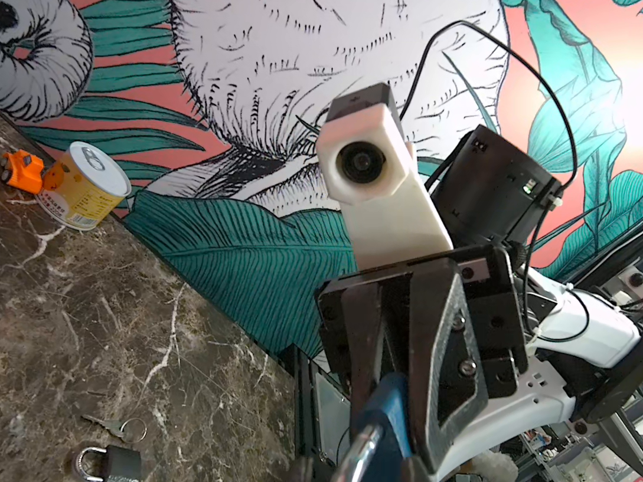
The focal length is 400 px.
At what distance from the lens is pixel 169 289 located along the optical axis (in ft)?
1.834

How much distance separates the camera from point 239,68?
1.933ft

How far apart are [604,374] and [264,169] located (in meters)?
0.516

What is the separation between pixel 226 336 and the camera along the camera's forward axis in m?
0.593

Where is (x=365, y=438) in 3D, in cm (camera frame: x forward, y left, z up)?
(11.0, -1.3, -5.2)

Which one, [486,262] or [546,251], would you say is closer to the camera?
[486,262]

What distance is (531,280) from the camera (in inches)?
12.13

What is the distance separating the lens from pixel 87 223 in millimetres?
492

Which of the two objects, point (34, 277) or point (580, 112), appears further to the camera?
point (580, 112)

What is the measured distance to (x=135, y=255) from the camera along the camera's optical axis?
547mm

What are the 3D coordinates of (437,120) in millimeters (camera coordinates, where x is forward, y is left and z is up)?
(627, -187, 179)

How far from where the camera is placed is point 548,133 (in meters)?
0.645

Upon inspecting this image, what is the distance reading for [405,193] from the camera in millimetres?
185

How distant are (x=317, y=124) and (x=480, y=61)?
10.51 inches

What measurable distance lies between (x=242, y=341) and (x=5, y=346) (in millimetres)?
321

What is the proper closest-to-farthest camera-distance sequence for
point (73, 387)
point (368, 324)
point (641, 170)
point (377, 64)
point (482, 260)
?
point (368, 324)
point (482, 260)
point (73, 387)
point (377, 64)
point (641, 170)

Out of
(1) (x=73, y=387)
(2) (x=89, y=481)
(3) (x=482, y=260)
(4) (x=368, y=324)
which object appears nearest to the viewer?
(4) (x=368, y=324)

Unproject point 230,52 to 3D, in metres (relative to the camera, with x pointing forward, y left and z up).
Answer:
(0.582, 0.126, 0.249)

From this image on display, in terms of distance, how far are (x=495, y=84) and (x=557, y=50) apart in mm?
106

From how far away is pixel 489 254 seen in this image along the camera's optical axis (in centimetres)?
19.0

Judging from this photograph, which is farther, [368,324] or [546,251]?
[546,251]

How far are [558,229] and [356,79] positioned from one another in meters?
0.458

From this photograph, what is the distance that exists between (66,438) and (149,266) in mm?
260
